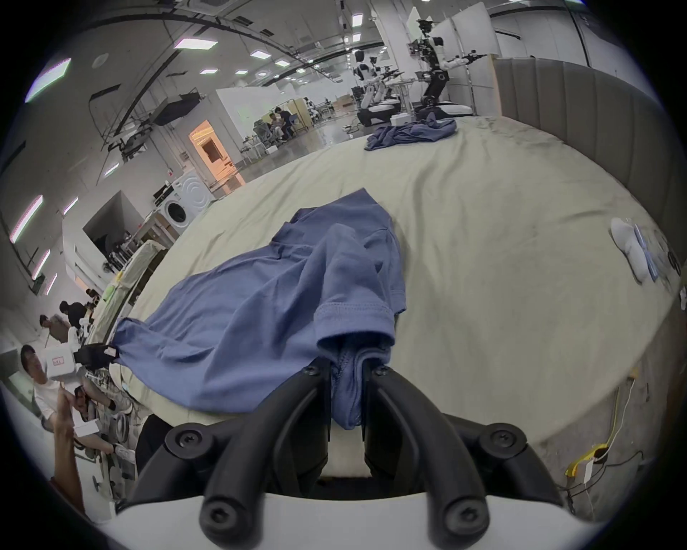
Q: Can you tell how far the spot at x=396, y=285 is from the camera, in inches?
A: 9.0 inches
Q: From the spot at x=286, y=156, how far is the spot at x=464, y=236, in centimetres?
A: 466.9 centimetres
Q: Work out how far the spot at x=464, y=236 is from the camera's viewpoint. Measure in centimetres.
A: 25.1 centimetres
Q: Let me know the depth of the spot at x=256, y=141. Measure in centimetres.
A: 518.3 centimetres
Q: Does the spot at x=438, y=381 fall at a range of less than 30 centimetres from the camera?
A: Yes
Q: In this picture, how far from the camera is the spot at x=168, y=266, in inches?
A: 26.5 inches
